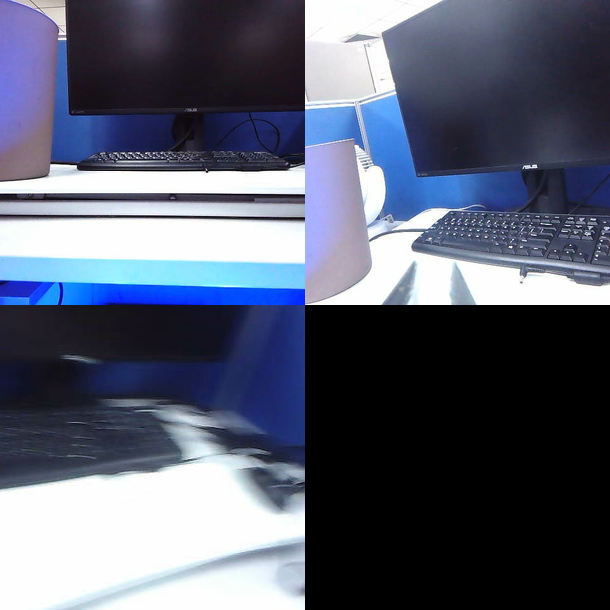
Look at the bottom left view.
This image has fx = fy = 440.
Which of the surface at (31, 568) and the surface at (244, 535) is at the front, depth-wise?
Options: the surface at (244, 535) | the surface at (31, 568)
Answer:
the surface at (31, 568)
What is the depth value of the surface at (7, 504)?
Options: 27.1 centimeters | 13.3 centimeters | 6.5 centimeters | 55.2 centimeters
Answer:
55.2 centimeters
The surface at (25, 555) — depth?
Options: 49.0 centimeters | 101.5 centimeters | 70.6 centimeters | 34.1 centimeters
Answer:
49.0 centimeters
